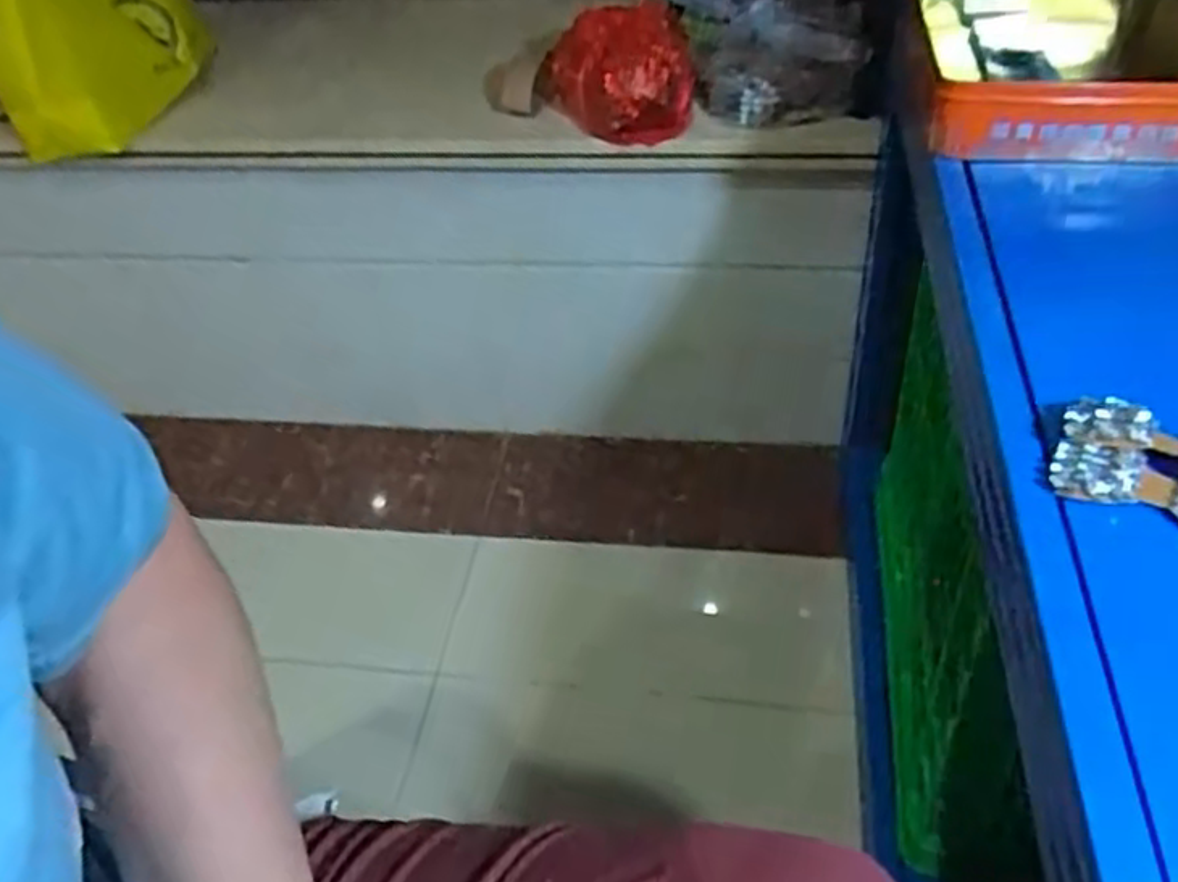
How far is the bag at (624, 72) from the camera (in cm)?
111.8
